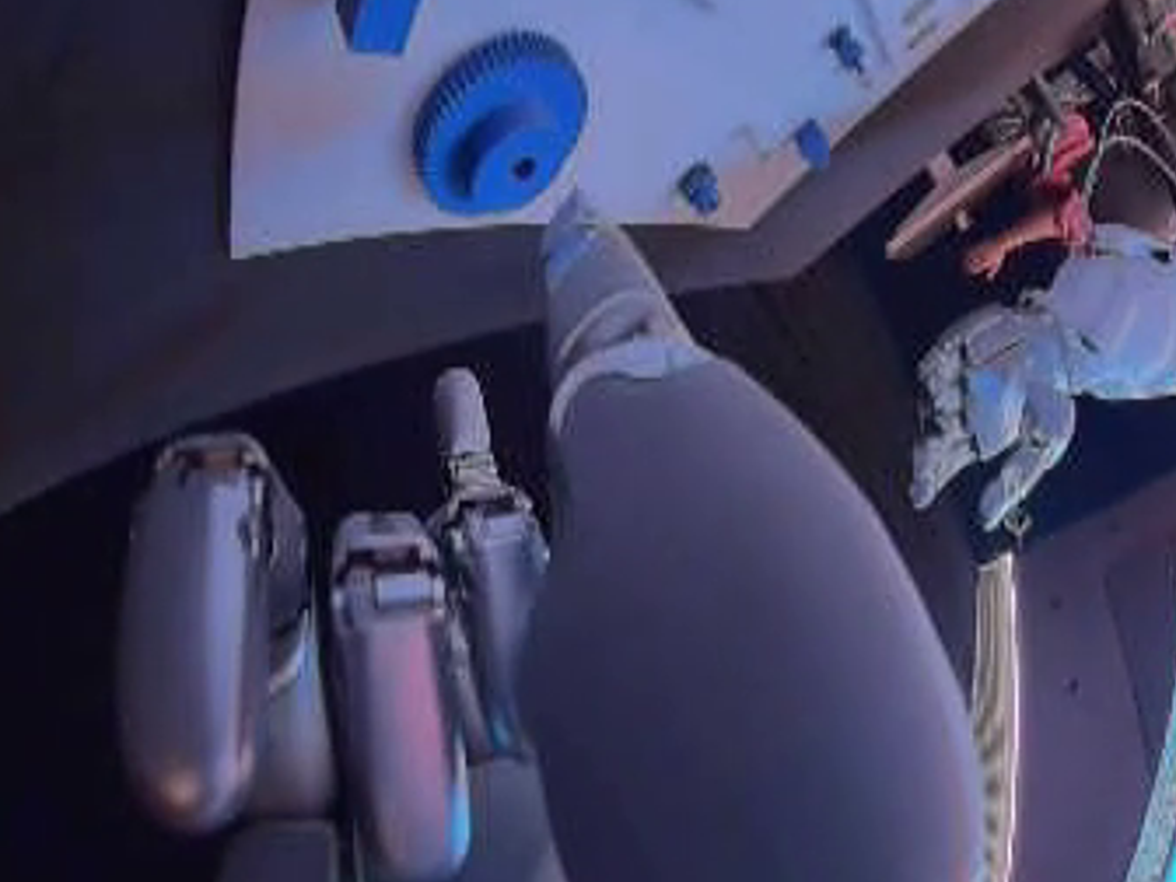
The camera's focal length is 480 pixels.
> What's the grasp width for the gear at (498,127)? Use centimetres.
5.7
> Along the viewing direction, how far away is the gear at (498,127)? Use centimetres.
13.0
